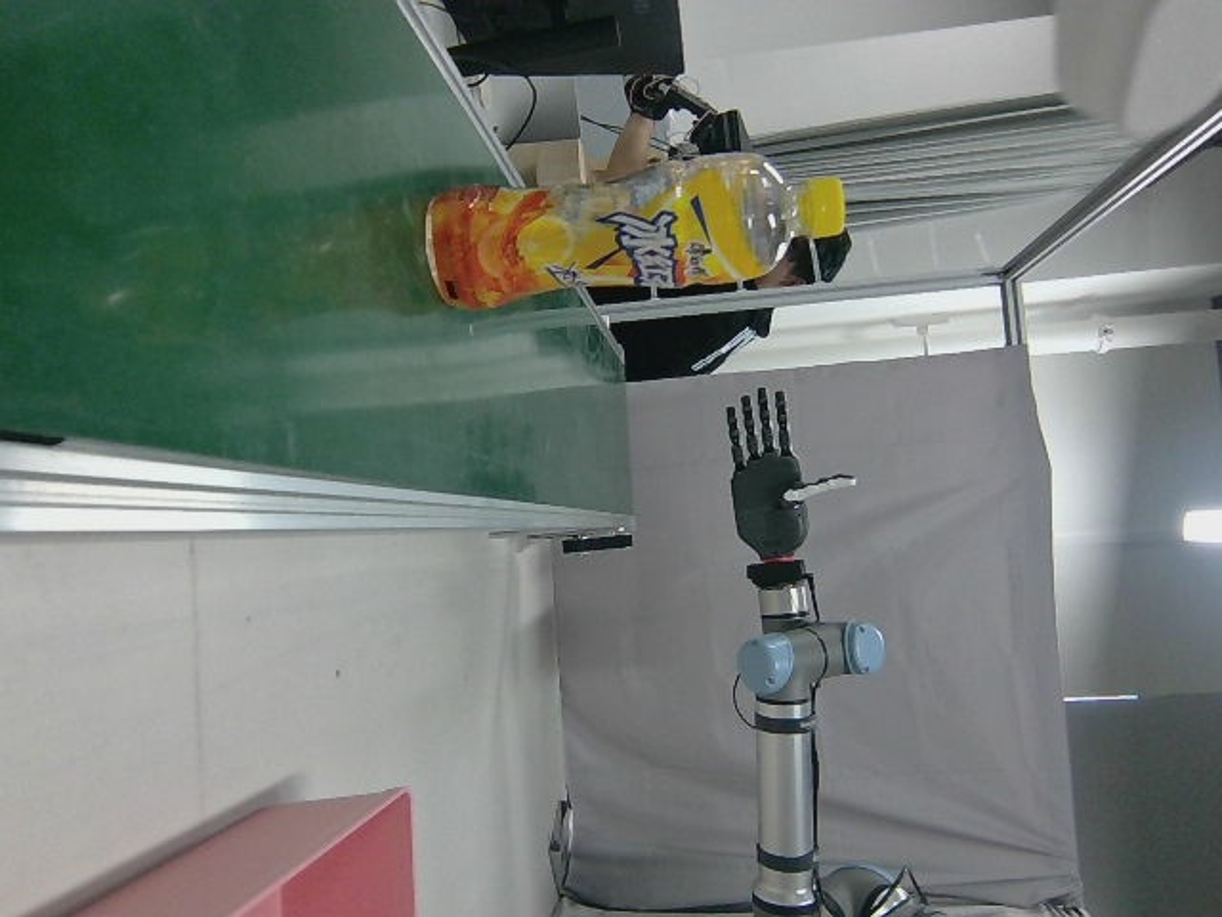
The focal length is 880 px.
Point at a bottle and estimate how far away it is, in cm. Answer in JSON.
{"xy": [707, 218], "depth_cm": 44.1}
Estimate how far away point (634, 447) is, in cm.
169.6
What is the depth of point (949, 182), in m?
2.84
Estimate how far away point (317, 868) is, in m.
0.64
